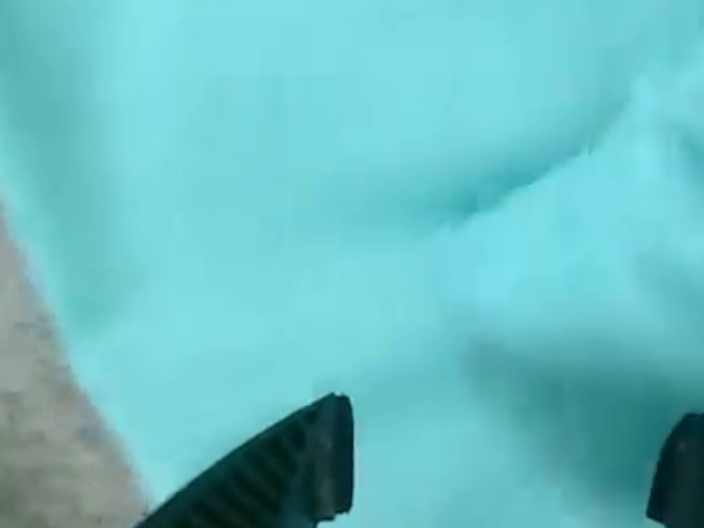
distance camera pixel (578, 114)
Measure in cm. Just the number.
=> 13.0
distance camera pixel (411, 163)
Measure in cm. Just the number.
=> 14.3
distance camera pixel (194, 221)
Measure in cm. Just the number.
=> 16.2
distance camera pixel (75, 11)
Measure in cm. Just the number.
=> 14.4
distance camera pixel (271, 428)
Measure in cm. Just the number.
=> 12.1
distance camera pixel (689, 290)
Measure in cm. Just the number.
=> 14.0
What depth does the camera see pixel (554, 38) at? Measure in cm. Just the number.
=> 12.5
